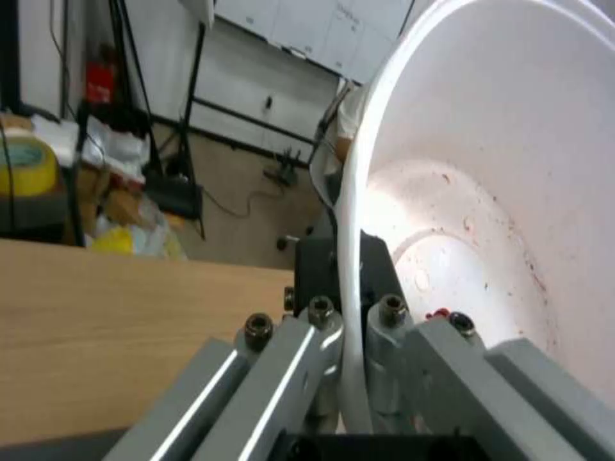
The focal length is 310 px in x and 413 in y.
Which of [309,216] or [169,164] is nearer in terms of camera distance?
[169,164]

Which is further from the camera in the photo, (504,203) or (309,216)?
(309,216)

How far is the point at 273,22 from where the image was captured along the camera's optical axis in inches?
95.88

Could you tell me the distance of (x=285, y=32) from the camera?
8.216 ft

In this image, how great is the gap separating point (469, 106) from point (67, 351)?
527 mm

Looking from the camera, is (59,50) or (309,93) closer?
(59,50)

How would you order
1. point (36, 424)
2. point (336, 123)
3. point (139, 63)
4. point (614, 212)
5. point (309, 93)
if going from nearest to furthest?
point (614, 212)
point (36, 424)
point (336, 123)
point (139, 63)
point (309, 93)

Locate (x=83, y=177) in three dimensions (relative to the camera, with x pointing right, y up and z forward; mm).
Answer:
(-1040, 191, 1437)

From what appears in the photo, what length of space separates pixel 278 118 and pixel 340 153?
54.89 inches

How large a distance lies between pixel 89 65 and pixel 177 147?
655 millimetres

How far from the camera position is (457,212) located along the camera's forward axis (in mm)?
230

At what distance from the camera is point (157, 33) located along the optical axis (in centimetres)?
234.1

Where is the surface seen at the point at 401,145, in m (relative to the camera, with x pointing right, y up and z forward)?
(0.065, 0.045, 0.213)

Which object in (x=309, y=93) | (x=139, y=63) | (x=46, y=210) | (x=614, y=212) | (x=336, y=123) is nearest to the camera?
(x=614, y=212)

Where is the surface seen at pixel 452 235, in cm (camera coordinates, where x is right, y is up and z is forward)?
(10.7, -0.2, 22.7)

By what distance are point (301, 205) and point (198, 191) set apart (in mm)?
1071

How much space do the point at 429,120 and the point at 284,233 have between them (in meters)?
2.29

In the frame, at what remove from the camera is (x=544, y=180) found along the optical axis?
220mm

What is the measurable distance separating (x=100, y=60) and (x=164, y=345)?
2320mm

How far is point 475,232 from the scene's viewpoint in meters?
0.23

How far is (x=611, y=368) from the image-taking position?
0.645 ft

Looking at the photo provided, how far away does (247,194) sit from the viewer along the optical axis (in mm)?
2607

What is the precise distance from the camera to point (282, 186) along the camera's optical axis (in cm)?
299.3
